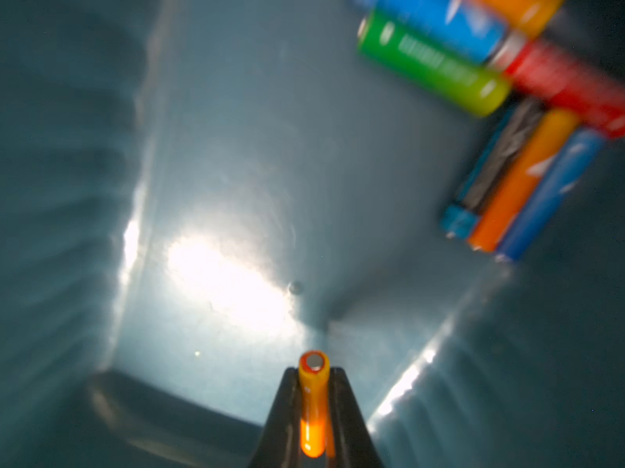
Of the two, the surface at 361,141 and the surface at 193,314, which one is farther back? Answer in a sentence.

I think the surface at 193,314.

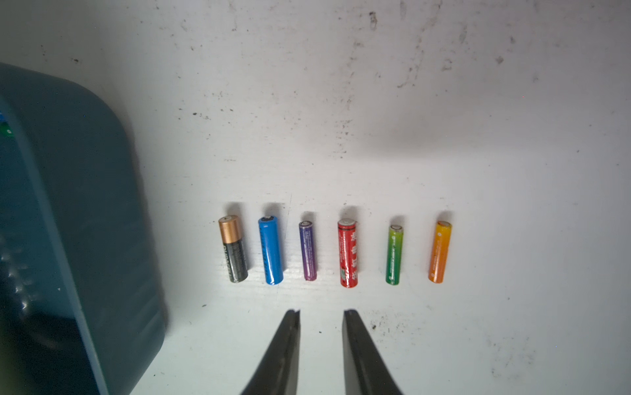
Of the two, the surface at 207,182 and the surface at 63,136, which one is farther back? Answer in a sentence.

I think the surface at 207,182.

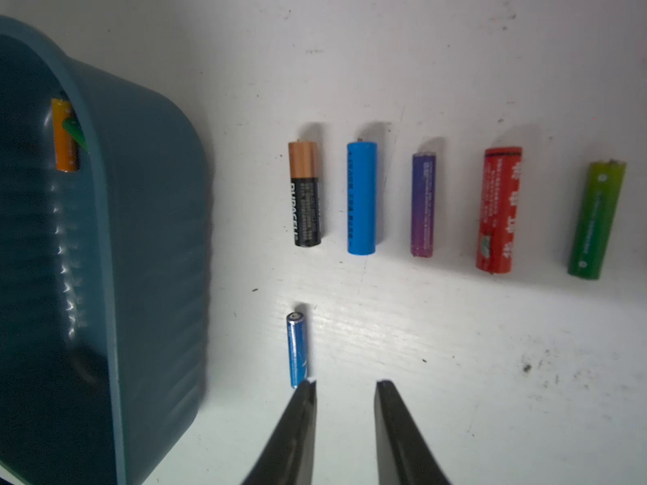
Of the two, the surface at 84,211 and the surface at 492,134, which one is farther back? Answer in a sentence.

I think the surface at 84,211.

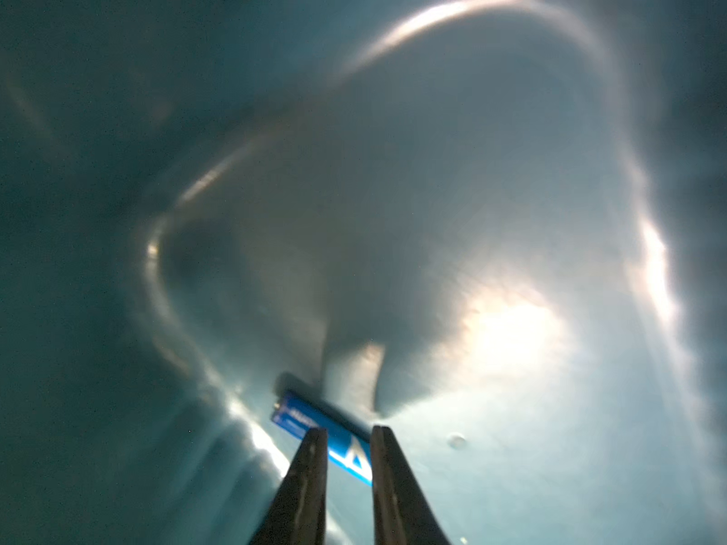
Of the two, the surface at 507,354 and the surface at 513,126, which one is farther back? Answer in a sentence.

I think the surface at 507,354.

